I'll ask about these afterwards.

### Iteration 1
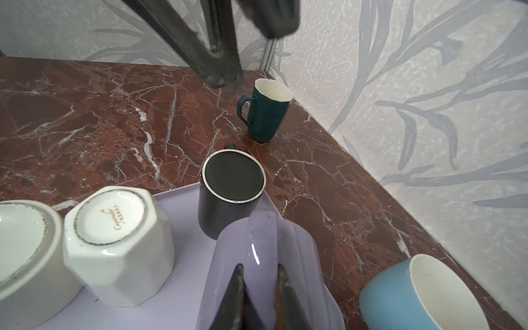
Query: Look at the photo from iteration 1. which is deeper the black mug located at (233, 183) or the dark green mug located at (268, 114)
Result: The more distant is the dark green mug.

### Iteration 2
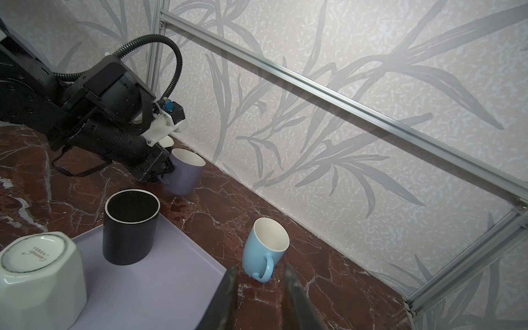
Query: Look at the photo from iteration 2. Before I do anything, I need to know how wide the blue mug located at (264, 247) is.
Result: Somewhere near 7.5 cm.
